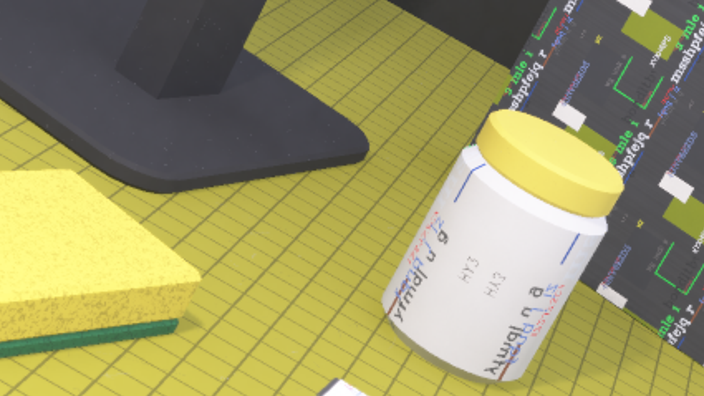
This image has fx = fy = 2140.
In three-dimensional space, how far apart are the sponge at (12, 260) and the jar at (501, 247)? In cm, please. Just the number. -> 21.6
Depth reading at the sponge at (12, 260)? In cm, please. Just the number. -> 68.5
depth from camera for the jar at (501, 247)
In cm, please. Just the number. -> 82.5
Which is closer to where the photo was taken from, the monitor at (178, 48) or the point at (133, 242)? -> point at (133, 242)
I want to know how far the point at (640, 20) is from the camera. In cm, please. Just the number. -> 100.9
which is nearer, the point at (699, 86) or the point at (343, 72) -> point at (699, 86)
